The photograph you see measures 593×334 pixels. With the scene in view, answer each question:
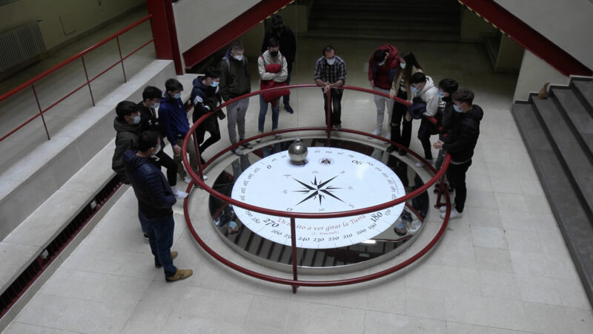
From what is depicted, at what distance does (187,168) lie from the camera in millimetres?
5152

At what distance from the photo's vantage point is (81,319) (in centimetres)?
463

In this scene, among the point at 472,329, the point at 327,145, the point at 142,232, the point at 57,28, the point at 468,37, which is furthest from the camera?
the point at 468,37

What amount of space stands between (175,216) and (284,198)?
1.49m

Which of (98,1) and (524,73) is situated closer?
(524,73)

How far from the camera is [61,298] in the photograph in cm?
487

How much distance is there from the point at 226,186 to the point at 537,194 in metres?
4.44

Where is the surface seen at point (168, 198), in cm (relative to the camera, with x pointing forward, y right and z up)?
(443, -127, -31)

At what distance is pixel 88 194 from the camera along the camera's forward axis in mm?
6043

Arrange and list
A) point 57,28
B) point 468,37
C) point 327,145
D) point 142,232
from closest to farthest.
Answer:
1. point 142,232
2. point 327,145
3. point 57,28
4. point 468,37

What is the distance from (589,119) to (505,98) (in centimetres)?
212

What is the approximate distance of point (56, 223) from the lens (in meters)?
5.48

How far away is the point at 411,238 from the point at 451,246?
52cm

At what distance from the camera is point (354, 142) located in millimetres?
7621

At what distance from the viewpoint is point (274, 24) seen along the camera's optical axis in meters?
7.94

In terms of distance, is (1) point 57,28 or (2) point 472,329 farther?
(1) point 57,28

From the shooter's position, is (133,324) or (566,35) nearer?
(133,324)

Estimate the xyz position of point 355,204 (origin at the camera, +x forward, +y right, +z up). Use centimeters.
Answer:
(592, 78, -50)

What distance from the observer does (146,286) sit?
5.02 metres

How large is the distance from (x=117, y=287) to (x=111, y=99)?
3.85 m

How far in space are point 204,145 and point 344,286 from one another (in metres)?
3.19

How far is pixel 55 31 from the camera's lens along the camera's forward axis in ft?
33.1

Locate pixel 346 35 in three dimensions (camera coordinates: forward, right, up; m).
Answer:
(12.56, 1.41, 3.68)
